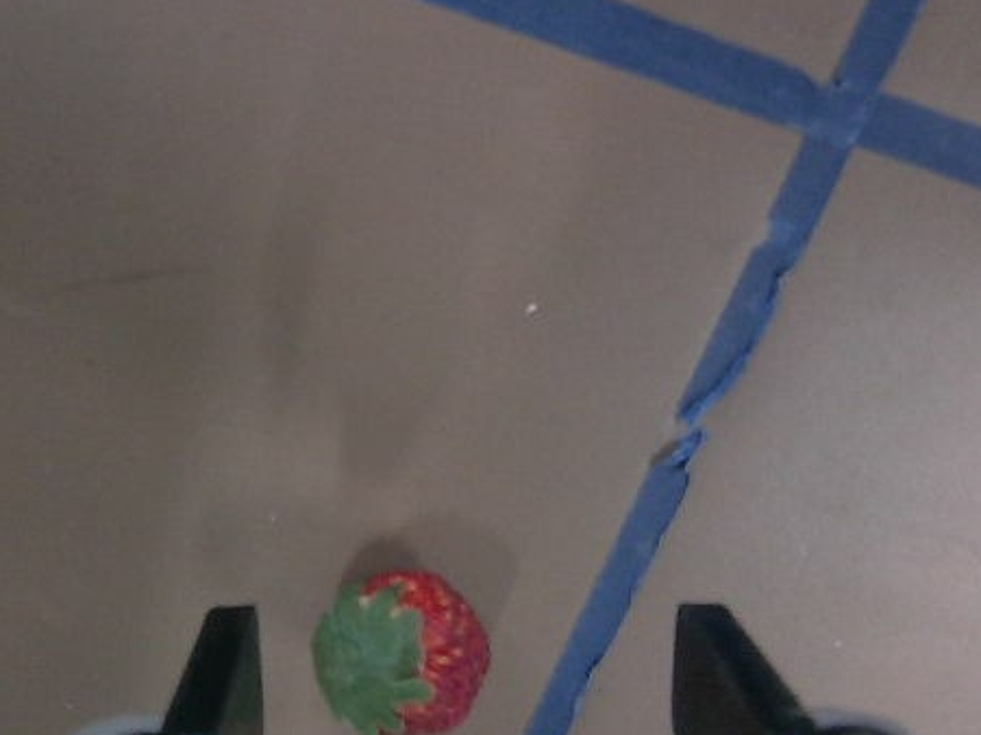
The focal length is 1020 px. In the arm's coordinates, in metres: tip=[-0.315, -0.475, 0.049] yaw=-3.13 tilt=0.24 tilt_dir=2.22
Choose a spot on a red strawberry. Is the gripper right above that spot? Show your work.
Red strawberry: at (403, 653)
Where the gripper would land: (422, 513)
Offset right in the picture ≈ -0.007 m
Offset up in the picture ≈ -0.017 m
Picture right, in the arm's axes = (cos(yaw), sin(yaw)) = (cos(-3.13), sin(-3.13)) = (-1.000, -0.012)
Picture up, in the arm's axes = (-sin(yaw), cos(yaw)) = (0.012, -1.000)
Move = offset right × picture right + offset up × picture up = -0.007 × (-1.000, -0.012) + (-0.017) × (0.012, -1.000) = (0.007, 0.017) m
Target = tip + move = (-0.315, -0.475) + (0.007, 0.017) = (-0.308, -0.458) m
Distance to move = √(0.007² + 0.017²) = 0.018 m
Lined up (within 0.02 m)? 0.018 < 0.02, so yes
